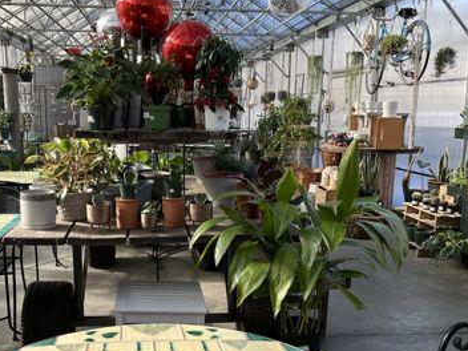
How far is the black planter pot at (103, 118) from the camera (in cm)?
265.0
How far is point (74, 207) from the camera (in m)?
2.709
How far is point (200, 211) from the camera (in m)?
2.699
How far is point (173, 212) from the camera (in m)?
2.598
